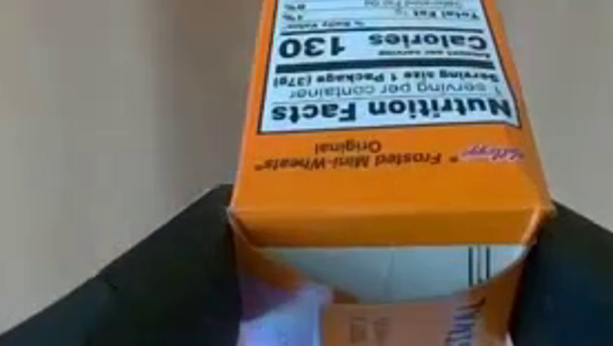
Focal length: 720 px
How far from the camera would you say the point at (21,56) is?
248 millimeters

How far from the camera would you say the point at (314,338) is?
96 millimeters

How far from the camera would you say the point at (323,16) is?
117 millimeters

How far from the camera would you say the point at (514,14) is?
231 millimeters

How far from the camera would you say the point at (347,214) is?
87 millimeters

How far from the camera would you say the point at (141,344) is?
62 millimeters

